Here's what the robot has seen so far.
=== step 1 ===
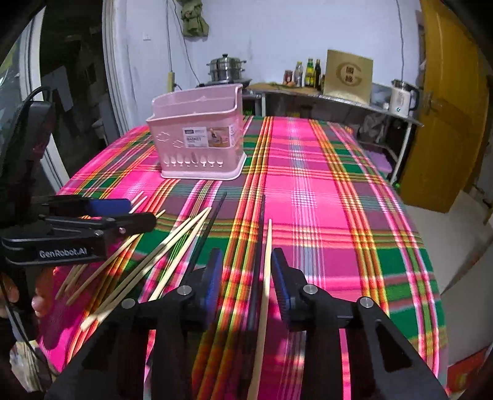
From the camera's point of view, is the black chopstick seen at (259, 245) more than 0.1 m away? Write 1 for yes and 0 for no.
1
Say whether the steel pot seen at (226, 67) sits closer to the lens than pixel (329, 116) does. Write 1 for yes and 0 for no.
1
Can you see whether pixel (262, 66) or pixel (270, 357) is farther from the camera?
pixel (262, 66)
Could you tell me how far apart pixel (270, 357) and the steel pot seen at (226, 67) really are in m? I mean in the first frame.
1.470 m
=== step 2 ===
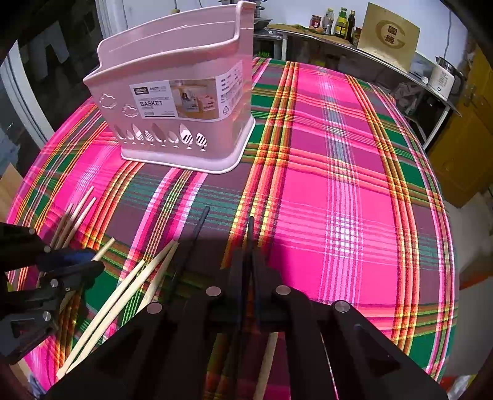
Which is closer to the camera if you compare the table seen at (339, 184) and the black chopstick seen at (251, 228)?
the black chopstick
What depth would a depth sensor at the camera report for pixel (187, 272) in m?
0.121 m
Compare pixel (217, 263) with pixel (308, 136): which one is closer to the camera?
pixel (217, 263)
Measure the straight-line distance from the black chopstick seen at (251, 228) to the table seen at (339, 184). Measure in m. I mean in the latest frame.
0.090 m
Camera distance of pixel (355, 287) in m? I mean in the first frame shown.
0.151 m
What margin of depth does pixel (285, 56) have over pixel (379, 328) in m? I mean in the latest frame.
0.691 m
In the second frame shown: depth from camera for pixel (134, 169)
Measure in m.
0.172 m
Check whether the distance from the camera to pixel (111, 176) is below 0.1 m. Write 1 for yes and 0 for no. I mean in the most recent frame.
0
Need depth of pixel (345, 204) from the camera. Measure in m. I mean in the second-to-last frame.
0.240 m
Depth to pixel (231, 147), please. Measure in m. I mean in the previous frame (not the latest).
0.269 m
